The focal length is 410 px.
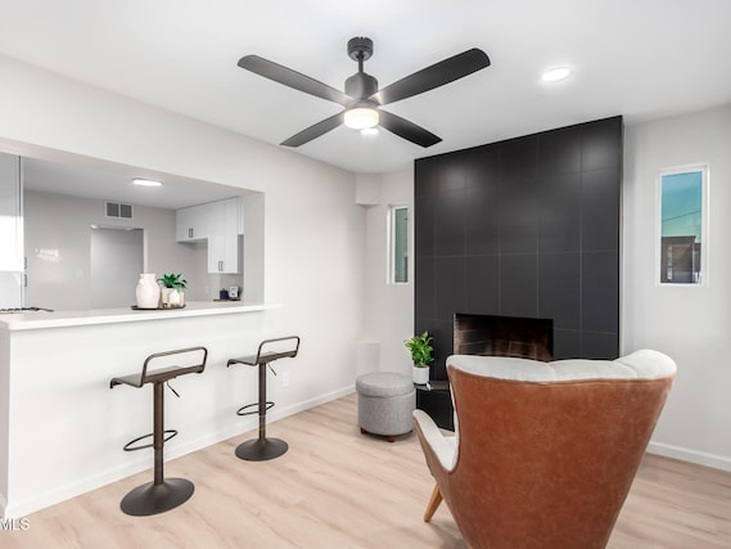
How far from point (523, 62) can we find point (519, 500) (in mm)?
2186

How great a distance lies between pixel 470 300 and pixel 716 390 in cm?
182

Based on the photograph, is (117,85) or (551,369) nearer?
(551,369)

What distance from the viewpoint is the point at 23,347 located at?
2.21 meters

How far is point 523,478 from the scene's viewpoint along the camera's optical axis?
154 centimetres

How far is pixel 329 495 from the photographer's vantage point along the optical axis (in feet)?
8.20

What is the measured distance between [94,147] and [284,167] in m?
1.63

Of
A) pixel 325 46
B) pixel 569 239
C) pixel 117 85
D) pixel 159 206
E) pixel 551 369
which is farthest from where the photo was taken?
pixel 159 206

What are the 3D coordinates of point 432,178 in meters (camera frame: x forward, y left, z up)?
(4.08, -0.66, 0.96)

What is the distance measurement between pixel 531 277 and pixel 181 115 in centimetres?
306

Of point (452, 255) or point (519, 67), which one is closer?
point (519, 67)

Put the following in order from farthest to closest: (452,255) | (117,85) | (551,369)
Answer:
(452,255)
(117,85)
(551,369)

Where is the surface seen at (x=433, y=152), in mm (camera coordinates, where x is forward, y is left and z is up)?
(3961, -654, 1182)

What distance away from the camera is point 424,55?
2188mm

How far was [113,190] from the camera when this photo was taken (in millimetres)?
5190

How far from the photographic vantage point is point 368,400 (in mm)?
3371

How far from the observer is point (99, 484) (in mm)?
2525

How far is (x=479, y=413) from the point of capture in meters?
1.54

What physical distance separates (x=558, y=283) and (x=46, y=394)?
3.63m

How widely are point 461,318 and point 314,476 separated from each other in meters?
2.01

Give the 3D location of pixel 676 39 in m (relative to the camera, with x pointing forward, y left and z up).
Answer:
(2.10, -1.56, 1.18)

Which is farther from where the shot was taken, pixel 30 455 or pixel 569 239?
pixel 569 239

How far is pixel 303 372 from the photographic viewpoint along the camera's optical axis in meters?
4.07
